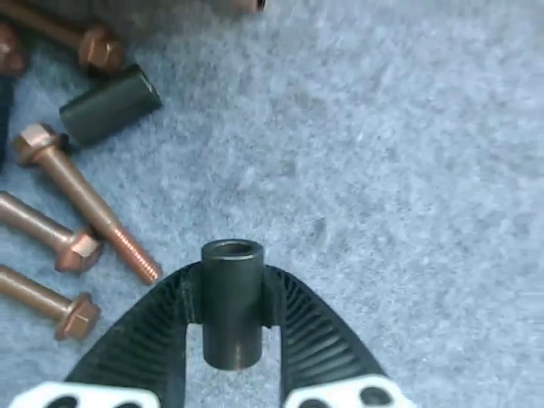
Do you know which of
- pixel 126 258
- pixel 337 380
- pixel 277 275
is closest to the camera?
pixel 337 380

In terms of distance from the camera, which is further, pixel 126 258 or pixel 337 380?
pixel 126 258

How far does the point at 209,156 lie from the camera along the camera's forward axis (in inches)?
6.31

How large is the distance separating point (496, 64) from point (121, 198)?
0.551ft

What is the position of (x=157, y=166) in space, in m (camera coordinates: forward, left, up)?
(0.159, 0.050, 0.016)

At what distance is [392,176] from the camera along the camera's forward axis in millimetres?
165

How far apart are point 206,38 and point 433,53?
9.4 cm

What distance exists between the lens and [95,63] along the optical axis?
143 millimetres

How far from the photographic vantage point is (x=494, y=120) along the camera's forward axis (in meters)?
0.166

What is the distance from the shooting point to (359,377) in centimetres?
8.1

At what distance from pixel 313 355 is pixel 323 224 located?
8.3 cm

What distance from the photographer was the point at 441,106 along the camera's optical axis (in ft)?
0.537

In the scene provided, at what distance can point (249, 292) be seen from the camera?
11.0 centimetres

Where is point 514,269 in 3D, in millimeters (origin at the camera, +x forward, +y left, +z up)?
(173, -106, -30)

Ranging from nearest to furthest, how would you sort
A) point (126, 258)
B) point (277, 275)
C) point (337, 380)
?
point (337, 380), point (277, 275), point (126, 258)

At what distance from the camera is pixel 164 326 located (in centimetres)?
9.5

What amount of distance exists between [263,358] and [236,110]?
10.7 centimetres

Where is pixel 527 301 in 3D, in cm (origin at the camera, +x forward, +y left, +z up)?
(17.4, -11.3, -4.4)

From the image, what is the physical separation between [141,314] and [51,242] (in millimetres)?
77

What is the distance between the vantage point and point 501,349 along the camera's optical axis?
0.575ft

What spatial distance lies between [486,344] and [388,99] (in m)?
0.119

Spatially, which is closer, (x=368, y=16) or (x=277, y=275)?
(x=277, y=275)

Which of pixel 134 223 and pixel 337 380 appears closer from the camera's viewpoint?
pixel 337 380
